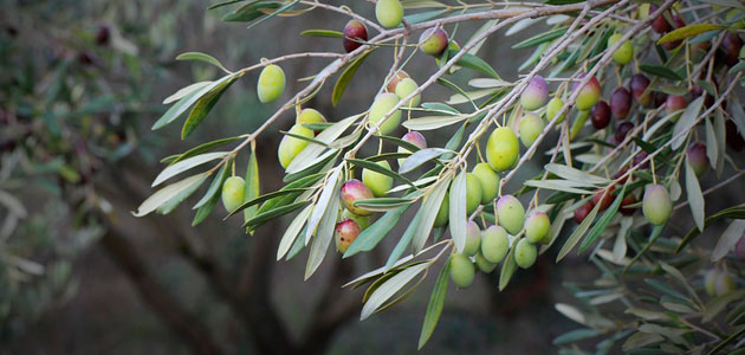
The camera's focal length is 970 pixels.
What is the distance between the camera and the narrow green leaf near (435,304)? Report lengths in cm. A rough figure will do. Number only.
51
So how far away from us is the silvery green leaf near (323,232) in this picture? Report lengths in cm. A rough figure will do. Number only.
47
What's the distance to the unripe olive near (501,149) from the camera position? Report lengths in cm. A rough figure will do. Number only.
47
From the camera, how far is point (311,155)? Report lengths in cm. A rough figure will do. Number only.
48
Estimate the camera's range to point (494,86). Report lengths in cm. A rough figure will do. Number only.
60
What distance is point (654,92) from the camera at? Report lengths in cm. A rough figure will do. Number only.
65
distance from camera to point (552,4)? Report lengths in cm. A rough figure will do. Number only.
53
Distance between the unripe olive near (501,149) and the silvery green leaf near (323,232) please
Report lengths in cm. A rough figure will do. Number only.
10
